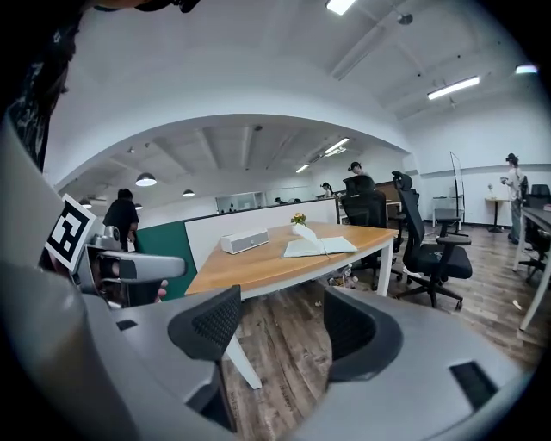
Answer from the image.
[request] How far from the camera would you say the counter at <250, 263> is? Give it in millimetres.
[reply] 503 mm
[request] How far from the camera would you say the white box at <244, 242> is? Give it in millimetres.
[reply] 679 mm
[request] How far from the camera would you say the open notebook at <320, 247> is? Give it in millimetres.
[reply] 534 mm
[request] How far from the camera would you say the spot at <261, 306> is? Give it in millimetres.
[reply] 1222 mm
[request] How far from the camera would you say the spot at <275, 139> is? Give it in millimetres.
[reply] 4187 mm
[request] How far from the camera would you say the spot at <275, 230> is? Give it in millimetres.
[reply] 1206 mm
